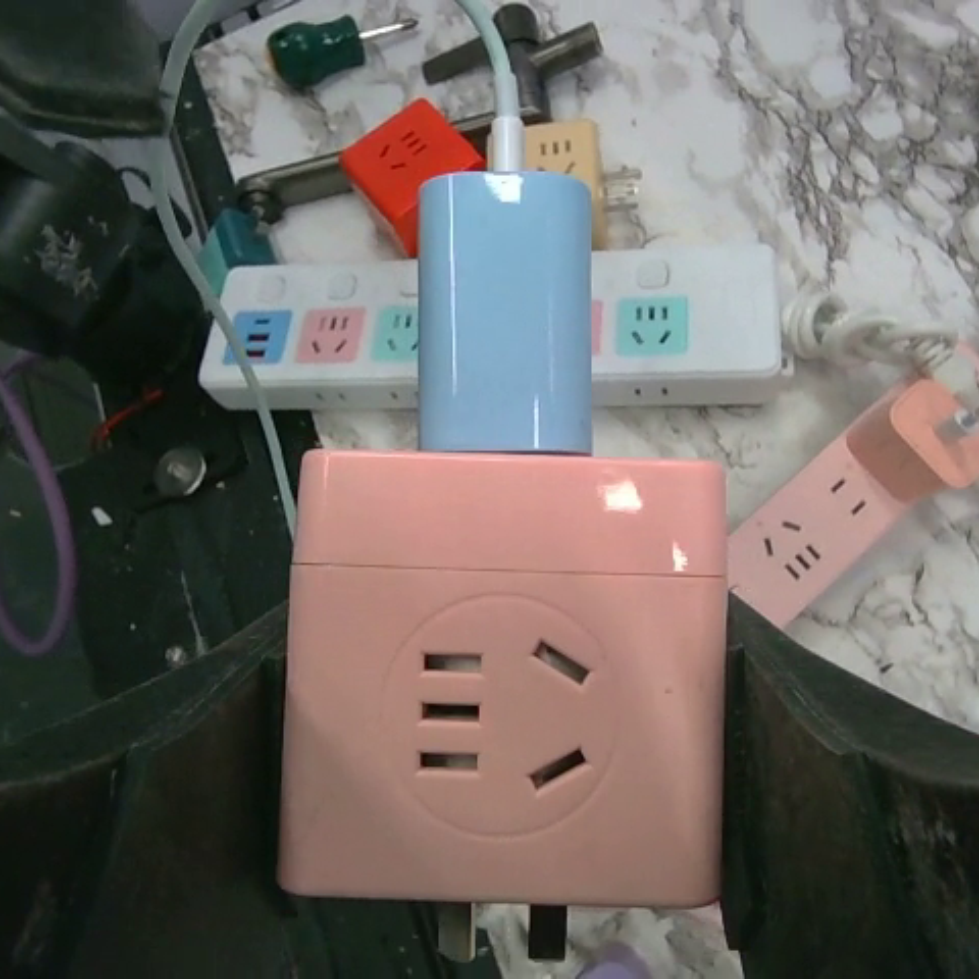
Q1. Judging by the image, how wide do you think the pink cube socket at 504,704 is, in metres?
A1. Measured across, the pink cube socket at 504,704 comes to 0.056 m.

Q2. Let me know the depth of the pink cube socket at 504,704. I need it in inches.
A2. The range from the camera to the pink cube socket at 504,704 is 4.0 in.

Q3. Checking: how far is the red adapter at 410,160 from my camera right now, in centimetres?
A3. From the viewpoint of this photo, the red adapter at 410,160 is 41.5 cm away.

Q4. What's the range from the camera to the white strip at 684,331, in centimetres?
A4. The estimated depth of the white strip at 684,331 from the camera is 38.6 cm.

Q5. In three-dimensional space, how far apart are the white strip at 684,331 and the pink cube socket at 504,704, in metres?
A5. The estimated distance from the pink cube socket at 504,704 to the white strip at 684,331 is 0.311 m.

